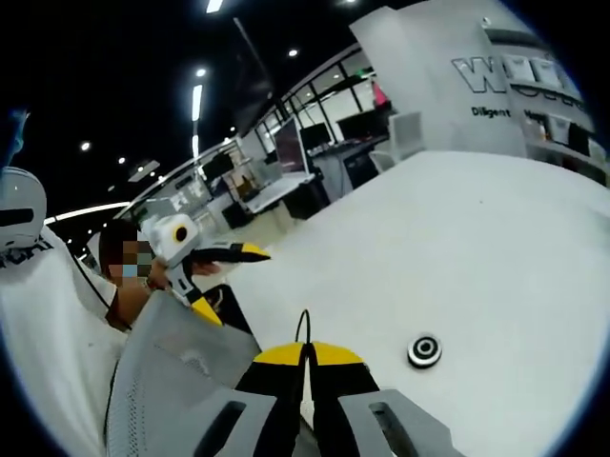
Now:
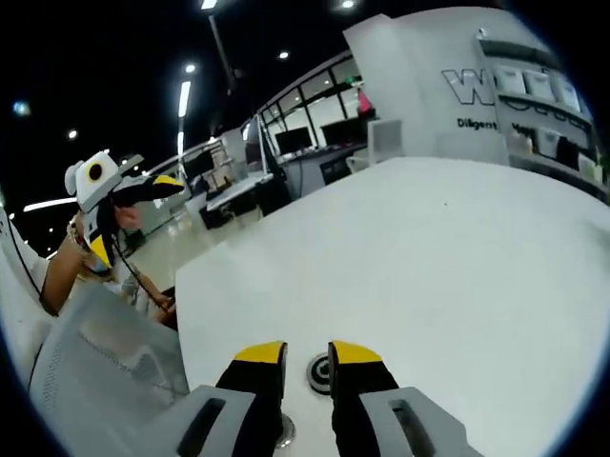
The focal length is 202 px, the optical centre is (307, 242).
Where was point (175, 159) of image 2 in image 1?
[191, 162]
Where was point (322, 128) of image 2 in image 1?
[338, 122]
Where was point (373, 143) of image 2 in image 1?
[395, 138]
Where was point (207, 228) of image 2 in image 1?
[231, 228]
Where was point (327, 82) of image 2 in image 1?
[337, 76]
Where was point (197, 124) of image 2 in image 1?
[211, 126]
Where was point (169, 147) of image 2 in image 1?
[184, 151]
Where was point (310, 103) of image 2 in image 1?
[322, 97]
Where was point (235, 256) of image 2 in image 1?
[294, 257]
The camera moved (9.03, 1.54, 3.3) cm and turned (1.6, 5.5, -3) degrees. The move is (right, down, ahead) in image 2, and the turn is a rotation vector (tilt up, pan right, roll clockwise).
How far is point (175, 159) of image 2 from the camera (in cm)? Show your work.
Match in image 1: (191, 162)
Lens distortion: too large to triangulate
Depth ≈ 427.7 cm
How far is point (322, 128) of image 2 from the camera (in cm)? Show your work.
Match in image 1: (338, 122)
Lens distortion: too large to triangulate
Depth ≈ 317.8 cm
